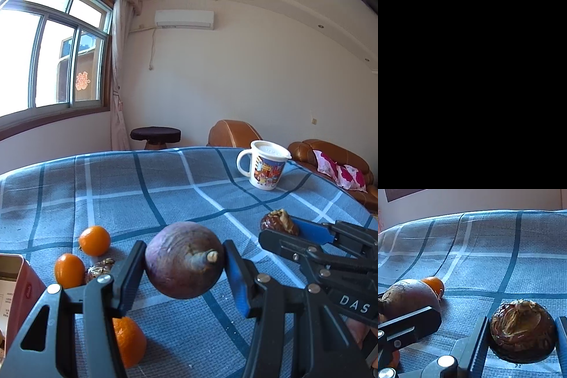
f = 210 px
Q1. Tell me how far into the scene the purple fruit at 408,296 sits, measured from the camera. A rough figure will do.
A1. Around 141 mm.

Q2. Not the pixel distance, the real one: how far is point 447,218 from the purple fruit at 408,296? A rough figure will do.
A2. Around 349 mm.

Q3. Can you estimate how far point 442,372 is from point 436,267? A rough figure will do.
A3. Around 317 mm.

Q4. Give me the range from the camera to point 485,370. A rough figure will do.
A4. Around 183 mm.

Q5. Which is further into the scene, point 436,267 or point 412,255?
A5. Point 412,255.

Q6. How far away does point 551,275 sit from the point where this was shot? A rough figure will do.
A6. Around 278 mm.

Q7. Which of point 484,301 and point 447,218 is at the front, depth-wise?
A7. Point 484,301.

